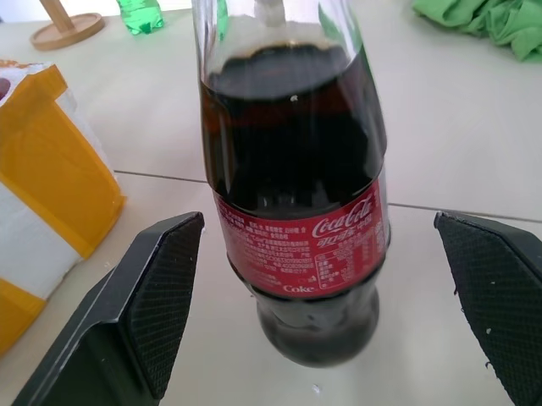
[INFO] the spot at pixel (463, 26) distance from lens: 333 millimetres.
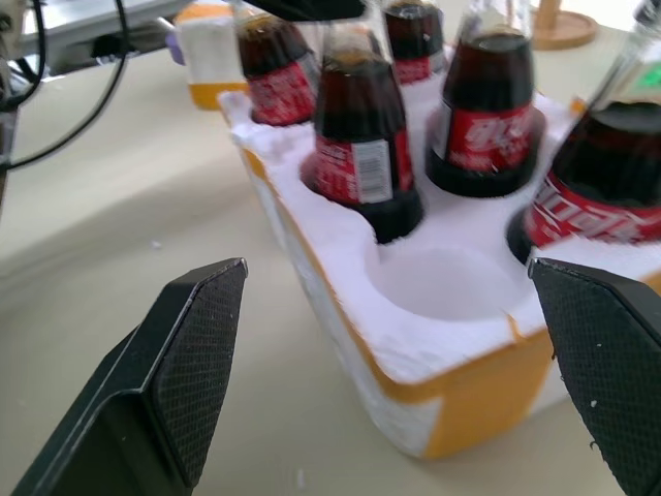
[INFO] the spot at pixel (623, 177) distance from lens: 146 millimetres.
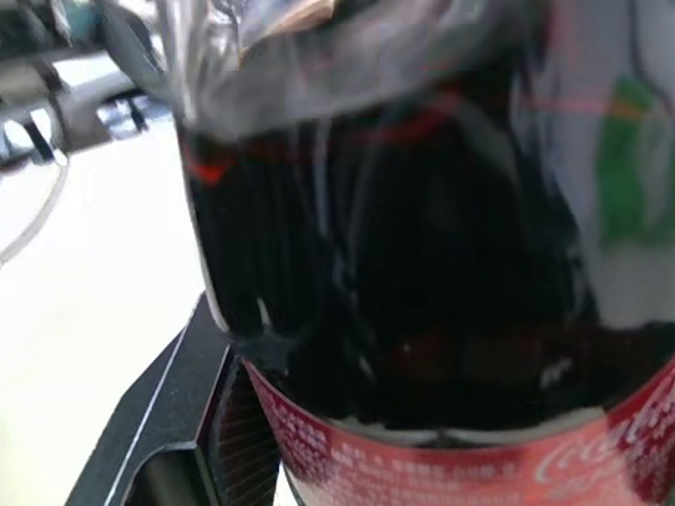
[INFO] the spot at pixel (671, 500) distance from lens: 66 millimetres.
